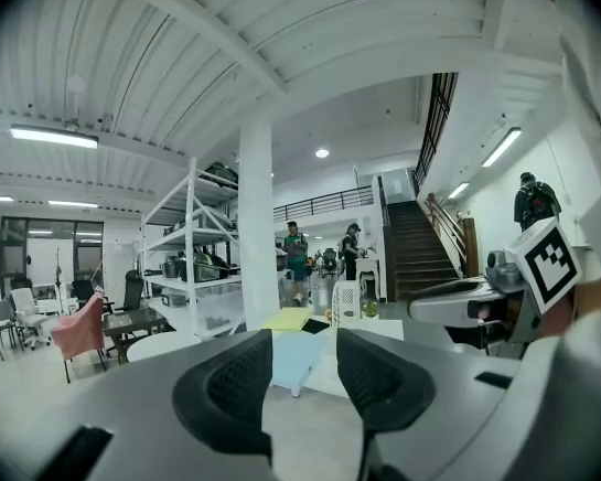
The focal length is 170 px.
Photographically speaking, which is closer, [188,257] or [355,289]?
[355,289]

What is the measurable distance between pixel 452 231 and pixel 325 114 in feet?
16.900

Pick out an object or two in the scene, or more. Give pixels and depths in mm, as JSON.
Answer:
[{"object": "blue folder", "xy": [298, 363], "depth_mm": 517}]

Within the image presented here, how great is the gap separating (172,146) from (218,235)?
5.991 feet

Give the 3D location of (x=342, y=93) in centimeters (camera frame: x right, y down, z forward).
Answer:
(38.5, -138.6, 125.2)

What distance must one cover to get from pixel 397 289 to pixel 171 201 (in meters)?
3.550

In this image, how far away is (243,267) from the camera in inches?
54.74

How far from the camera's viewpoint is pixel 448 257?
2733mm

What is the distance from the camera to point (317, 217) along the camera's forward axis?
7.505 m

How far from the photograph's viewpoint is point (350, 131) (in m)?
5.836

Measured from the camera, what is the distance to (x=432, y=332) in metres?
1.383

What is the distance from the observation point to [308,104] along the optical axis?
54.94 inches

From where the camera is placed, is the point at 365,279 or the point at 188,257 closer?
the point at 188,257

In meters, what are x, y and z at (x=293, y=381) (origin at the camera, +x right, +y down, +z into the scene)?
(-0.022, 0.437, 0.422)

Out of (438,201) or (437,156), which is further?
(438,201)

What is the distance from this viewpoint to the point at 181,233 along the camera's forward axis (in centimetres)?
113.5

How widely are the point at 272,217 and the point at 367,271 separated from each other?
94.37 inches

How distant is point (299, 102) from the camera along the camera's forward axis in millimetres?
1372
